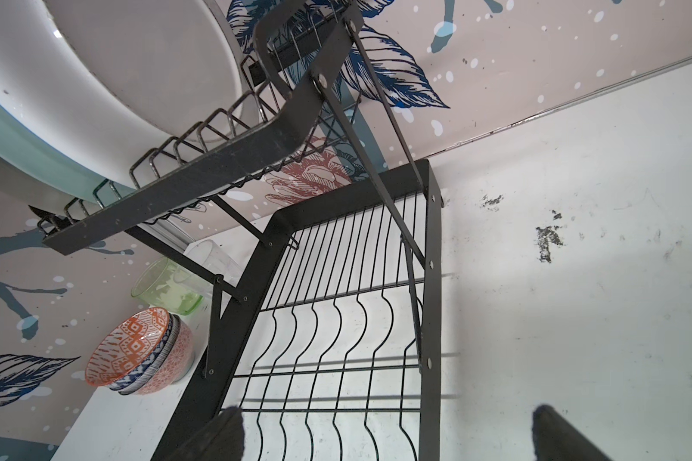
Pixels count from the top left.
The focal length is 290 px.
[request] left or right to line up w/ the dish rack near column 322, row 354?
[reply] left
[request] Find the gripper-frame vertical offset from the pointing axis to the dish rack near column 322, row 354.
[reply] down 166 millimeters
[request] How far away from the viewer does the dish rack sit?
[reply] 344 millimeters
